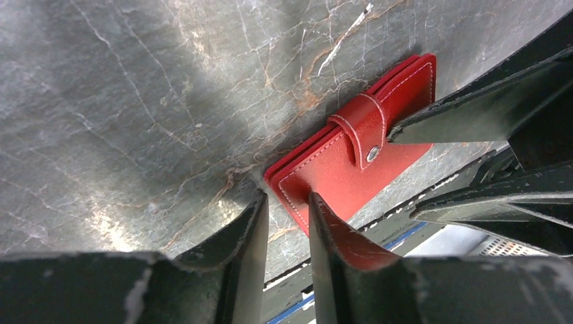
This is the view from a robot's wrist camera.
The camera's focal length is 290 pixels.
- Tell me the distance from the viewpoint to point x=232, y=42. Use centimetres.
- 9.6 centimetres
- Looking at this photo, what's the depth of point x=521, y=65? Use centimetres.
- 12.8 centimetres
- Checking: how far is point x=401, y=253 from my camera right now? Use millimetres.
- 346 millimetres
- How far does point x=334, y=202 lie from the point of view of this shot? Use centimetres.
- 16.8 centimetres
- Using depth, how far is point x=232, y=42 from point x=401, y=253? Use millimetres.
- 327 millimetres
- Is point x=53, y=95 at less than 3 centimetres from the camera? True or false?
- false
